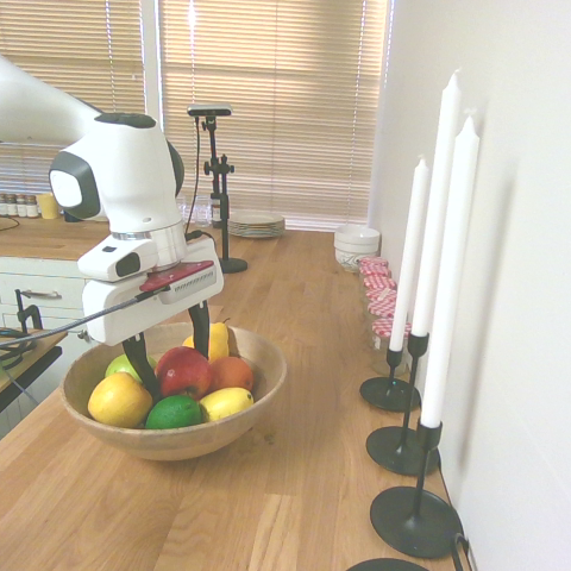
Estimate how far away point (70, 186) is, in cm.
55.4
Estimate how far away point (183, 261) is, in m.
0.62
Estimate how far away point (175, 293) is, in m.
0.61
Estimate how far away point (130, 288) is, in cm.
56.0
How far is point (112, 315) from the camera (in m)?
0.55
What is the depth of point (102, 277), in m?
0.52
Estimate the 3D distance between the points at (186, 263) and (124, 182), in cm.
13.8
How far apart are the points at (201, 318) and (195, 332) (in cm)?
2.2
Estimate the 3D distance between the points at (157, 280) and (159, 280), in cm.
0.4
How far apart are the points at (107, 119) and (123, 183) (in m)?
0.07
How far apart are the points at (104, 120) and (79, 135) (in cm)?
23.3
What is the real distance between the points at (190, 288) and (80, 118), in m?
0.32
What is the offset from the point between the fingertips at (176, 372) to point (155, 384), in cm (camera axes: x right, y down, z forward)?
-1.8, 0.8, -4.0
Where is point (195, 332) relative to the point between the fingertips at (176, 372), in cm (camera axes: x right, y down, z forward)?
2.5, -5.6, 0.8
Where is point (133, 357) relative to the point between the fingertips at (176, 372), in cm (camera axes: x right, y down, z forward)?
-4.0, -3.1, -5.9
